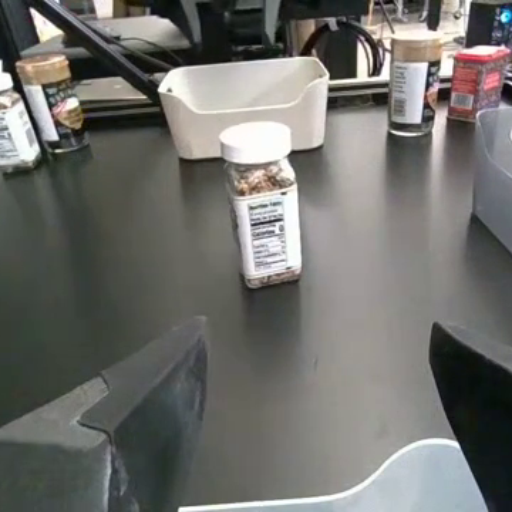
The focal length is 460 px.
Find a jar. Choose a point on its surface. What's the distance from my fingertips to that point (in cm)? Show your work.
Where the fingertips would meet: at (321, 340), depth: about 10.9 cm
Jar: at (255, 142), depth: about 28.0 cm
Forward = object depth - fingertip depth = 28.0 - 10.9 = 17.1 cm
Right of the fingertips: about -2.3 cm
Down from the fingertips: about -9.1 cm
Distance = sqrt(forward^2 + right^2 + down^2) = sqrt(17.1^2 + (-2.3)^2 + (-9.1)^2) = 19.5 cm
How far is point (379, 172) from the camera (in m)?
0.502
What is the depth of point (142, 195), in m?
0.495
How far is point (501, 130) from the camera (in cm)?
37.5
